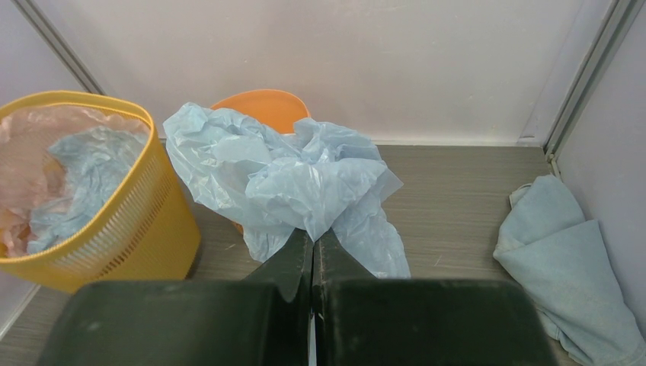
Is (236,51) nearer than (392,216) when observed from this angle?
No

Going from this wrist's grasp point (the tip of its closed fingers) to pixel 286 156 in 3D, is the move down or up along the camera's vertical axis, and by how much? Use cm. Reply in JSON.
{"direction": "up", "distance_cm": 3.1}

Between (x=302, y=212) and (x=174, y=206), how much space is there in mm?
463

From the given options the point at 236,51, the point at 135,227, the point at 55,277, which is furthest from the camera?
the point at 236,51

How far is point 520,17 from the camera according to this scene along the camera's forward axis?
23.27 inches

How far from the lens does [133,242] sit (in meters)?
0.44

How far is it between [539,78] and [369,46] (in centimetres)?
35.5

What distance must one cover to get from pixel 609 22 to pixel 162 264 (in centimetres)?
84.5

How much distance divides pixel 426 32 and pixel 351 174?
0.61 meters

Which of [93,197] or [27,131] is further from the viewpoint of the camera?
[93,197]

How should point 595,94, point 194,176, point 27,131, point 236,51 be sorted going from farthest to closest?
1. point 236,51
2. point 595,94
3. point 27,131
4. point 194,176

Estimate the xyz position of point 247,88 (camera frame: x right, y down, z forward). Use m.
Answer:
(-0.180, -0.250, 0.837)

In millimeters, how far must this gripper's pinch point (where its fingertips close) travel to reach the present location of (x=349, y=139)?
55

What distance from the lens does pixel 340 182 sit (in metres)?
0.14

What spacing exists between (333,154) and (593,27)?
0.69 m

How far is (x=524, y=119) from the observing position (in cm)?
74.5

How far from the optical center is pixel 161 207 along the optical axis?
0.49 meters

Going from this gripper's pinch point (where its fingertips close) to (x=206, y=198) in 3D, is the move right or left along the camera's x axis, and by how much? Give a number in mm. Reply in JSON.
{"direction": "left", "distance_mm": 47}

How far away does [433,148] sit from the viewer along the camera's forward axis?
814 millimetres

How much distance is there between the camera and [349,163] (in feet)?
0.50

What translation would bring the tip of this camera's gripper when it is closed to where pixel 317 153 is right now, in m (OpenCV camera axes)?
(0.002, -0.034, 0.006)

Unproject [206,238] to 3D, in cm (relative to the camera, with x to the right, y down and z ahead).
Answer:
(-25.8, 11.7, 75.3)

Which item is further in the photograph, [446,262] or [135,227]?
[446,262]

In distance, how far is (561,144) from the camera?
73.8 centimetres

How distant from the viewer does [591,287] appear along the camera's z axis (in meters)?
0.48

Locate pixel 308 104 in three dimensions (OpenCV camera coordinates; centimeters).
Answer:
(-2.5, -21.0, 83.5)

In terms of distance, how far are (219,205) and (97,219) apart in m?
0.31
